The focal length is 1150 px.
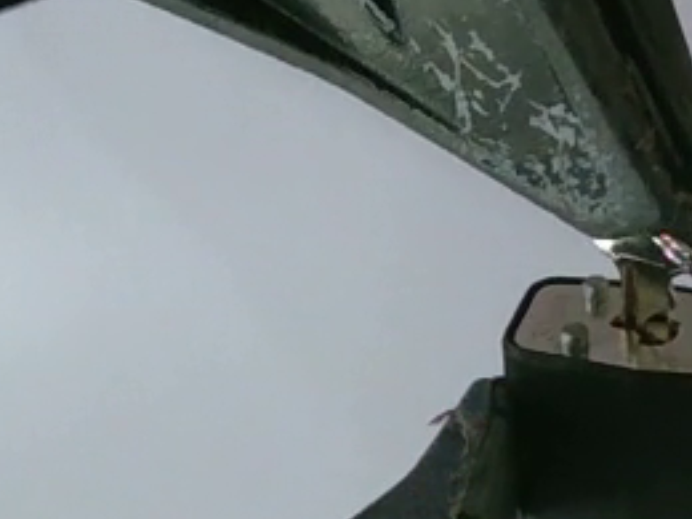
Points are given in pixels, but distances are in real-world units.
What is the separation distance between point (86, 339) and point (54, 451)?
0.08 m

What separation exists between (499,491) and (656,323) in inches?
1.36

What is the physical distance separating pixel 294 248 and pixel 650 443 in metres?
0.67

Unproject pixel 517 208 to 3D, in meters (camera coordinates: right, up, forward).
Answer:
(0.109, 0.032, 0.734)

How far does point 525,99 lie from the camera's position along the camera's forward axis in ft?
0.38

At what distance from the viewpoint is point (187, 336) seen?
819mm

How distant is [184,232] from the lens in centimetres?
83.0

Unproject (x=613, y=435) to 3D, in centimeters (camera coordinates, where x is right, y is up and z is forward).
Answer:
(3.1, -2.0, 13.0)

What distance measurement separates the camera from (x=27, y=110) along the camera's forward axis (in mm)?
896

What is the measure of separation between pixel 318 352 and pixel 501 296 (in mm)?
128

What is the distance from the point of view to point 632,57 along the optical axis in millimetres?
113

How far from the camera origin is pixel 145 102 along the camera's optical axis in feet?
2.81

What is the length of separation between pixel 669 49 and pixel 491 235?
628mm

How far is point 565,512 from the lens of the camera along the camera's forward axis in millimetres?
138

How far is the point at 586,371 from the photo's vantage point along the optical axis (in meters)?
0.13

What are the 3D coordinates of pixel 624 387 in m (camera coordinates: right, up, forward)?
(0.031, -0.015, 0.128)

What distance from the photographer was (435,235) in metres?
0.75
